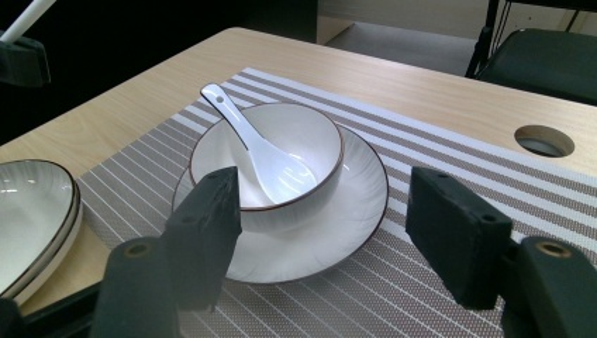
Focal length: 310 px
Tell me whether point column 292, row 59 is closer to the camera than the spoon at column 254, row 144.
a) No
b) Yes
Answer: a
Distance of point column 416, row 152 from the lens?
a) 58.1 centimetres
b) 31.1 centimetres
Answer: b
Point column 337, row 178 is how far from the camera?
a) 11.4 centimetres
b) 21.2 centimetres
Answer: b
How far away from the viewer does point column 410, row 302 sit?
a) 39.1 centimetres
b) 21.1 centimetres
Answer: b
